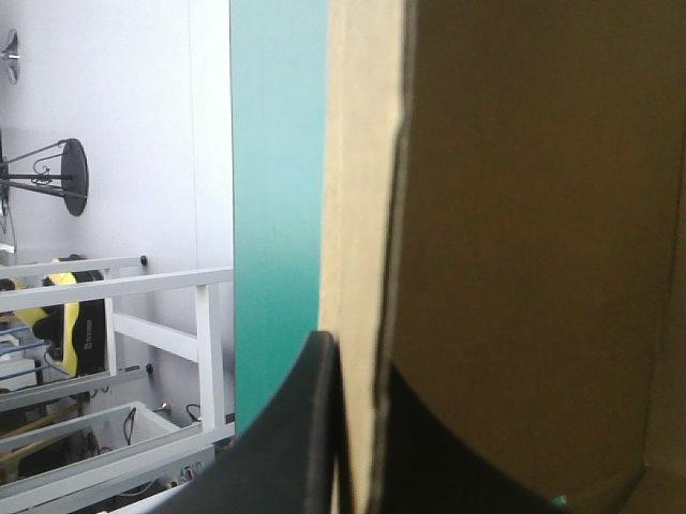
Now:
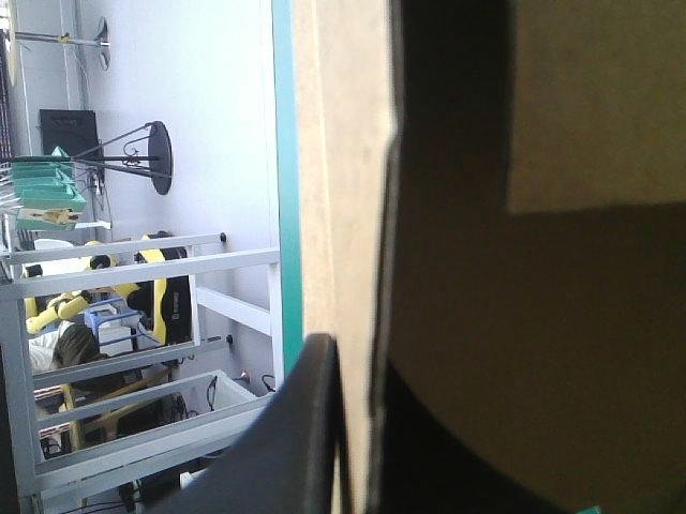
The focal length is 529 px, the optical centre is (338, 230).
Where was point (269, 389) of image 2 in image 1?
[194, 419]
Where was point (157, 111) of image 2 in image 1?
[72, 128]
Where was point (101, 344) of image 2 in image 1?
[1, 378]
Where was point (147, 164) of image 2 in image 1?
[59, 183]
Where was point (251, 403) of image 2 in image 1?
[175, 434]
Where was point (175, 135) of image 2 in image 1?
[92, 153]
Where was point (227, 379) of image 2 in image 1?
[147, 411]
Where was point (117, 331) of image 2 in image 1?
[19, 364]
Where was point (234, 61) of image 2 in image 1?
[160, 79]
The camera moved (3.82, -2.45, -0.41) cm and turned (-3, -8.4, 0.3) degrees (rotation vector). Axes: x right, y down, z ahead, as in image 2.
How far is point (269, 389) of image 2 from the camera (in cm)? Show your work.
In image 1: (194, 419)
Lens distortion: small
With the camera's turn undone = (194, 419) rotated by (3, 8.4, -0.3) degrees = (277, 384)
Parallax in x = 277 - 269 = 8 px, too small to triangulate
Estimated depth ≈ 237.4 cm
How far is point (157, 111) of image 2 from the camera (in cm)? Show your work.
In image 1: (72, 128)
Lens distortion: small
With the camera's turn undone = (72, 128) rotated by (3, 8.4, -0.3) degrees = (160, 107)
Parallax in y = 107 - 111 = -4 px, too small to triangulate
Estimated depth ≈ 356.7 cm
